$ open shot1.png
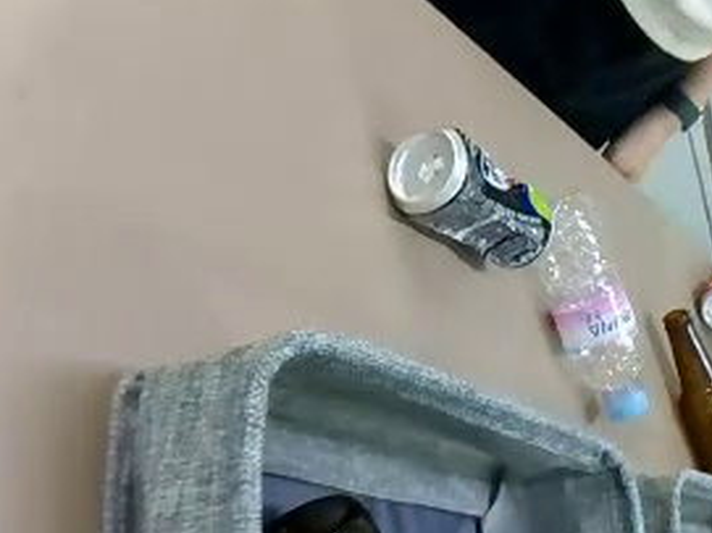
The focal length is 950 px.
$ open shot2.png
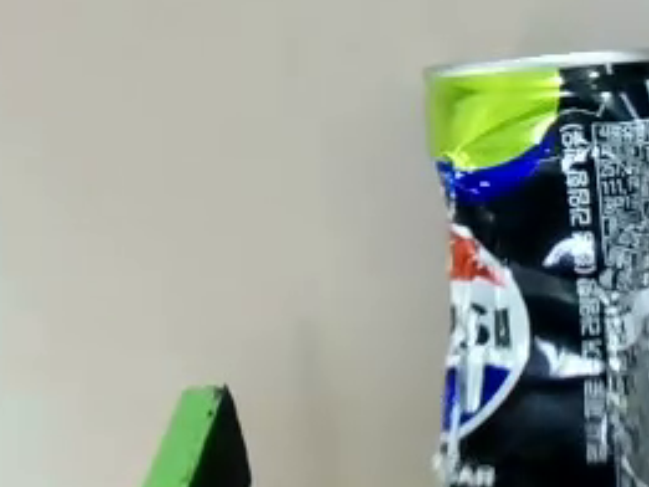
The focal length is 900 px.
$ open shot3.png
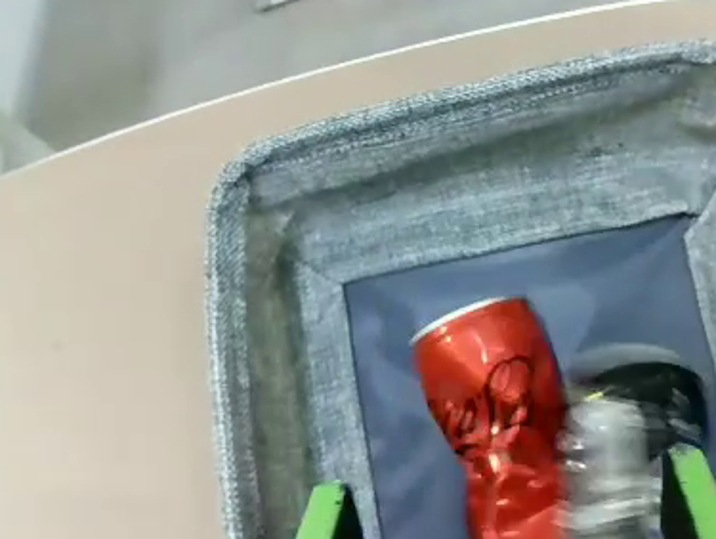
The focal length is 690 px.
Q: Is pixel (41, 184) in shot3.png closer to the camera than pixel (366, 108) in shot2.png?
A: no
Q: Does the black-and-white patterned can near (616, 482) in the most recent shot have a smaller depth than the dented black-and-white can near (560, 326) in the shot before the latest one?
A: no
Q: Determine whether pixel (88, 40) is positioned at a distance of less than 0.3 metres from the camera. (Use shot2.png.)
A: yes
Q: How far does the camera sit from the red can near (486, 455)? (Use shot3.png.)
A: approx. 0.223 metres
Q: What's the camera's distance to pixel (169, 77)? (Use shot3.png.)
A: approx. 1.527 metres
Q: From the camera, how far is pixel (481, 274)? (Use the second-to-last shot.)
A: approx. 0.154 metres
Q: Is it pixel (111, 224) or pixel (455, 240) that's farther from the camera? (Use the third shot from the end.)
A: pixel (455, 240)
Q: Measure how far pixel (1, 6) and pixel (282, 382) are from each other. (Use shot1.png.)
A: approx. 0.188 metres
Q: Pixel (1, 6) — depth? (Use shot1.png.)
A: approx. 0.357 metres
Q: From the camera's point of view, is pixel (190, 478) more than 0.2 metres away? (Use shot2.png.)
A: no
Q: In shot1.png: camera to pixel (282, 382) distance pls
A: approx. 0.355 metres
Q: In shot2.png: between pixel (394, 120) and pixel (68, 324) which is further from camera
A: pixel (68, 324)
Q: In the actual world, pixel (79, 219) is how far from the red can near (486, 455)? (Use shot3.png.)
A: approx. 0.297 metres
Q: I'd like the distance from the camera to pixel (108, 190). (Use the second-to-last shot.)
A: approx. 0.225 metres
